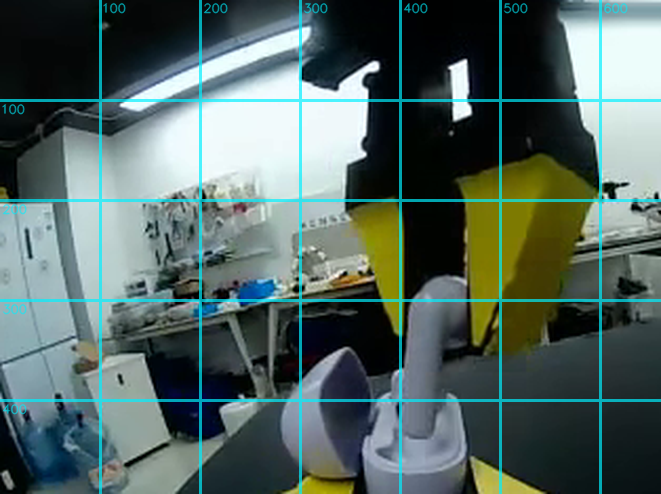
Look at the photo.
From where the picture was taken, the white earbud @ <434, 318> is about 8 centimeters away.
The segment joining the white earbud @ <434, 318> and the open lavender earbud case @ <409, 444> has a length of 3 centimeters.
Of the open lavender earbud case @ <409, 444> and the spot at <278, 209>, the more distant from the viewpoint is the spot at <278, 209>.
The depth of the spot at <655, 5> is 249 centimeters.
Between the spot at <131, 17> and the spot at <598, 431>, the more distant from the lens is the spot at <131, 17>.
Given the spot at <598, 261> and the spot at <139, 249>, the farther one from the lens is the spot at <139, 249>.
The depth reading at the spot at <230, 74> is 343 centimeters.
